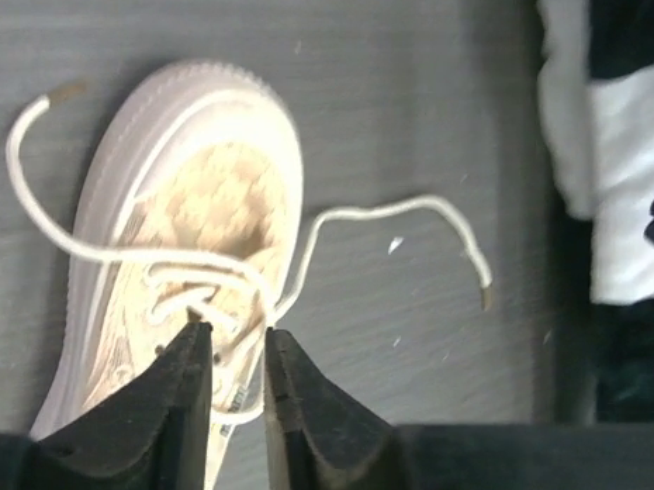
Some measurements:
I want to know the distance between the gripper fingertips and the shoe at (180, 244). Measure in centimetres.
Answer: Approx. 11.3 cm
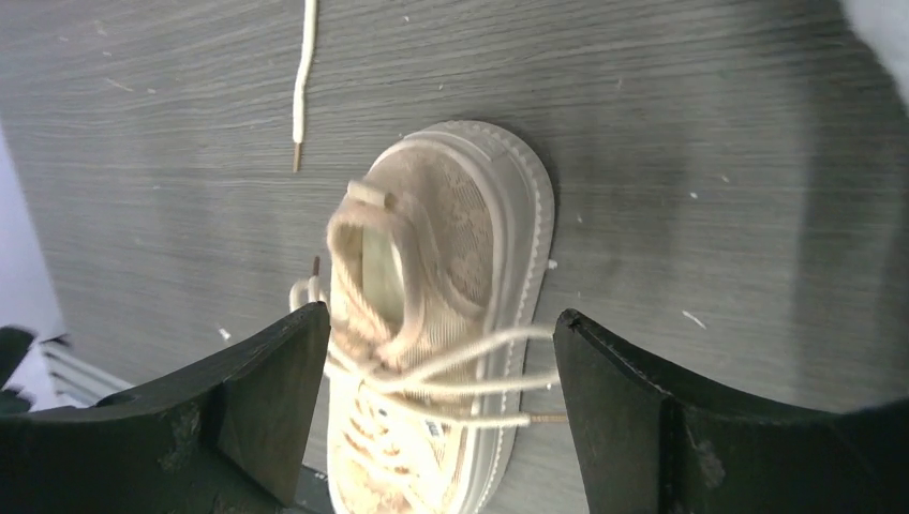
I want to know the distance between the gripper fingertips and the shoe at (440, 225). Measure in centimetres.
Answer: Approx. 3.4 cm
